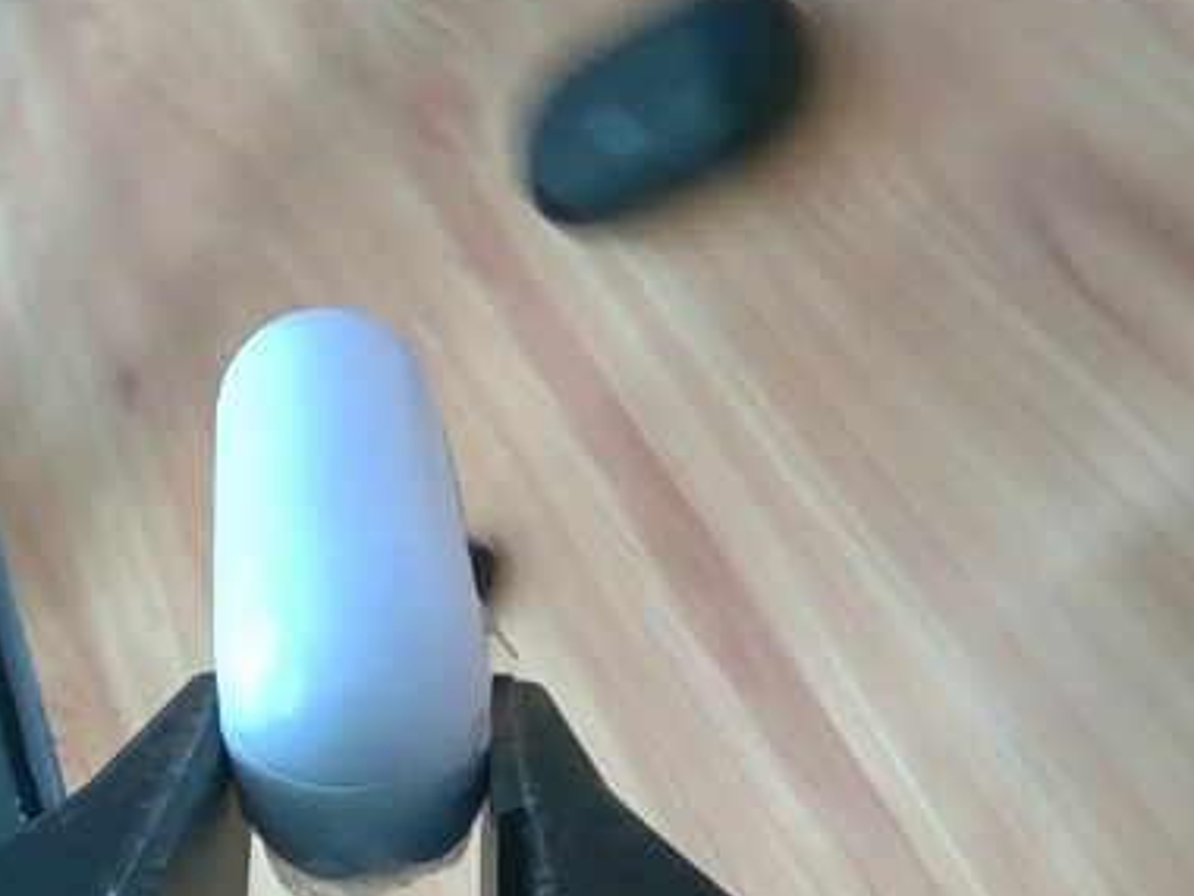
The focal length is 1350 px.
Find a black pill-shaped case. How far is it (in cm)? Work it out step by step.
Pixel: (670, 102)
Endpoints: (530, 181), (803, 25)
Size in the image = √((803 − 530)² + (181 − 25)²) = 314 px
Physical size ≈ 6.1 cm
Distance = focal length × physical size / size in the image = 1350 × 6.1 / 314 = 26.2 cm
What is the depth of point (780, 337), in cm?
25.5
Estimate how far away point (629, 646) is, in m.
0.280
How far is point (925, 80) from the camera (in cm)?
23.5
